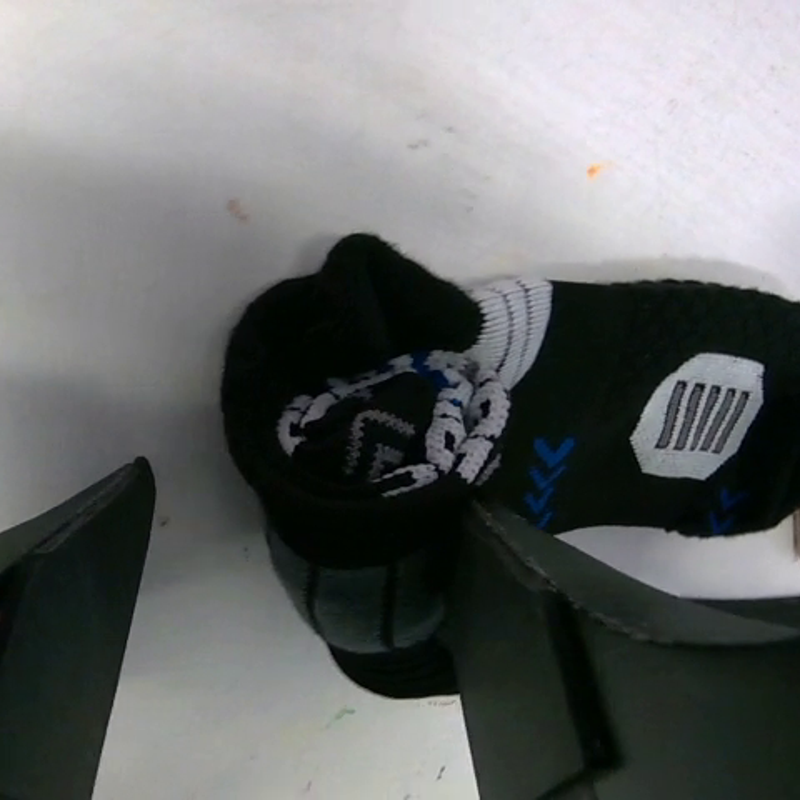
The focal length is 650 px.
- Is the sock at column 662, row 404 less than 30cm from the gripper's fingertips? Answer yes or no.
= yes
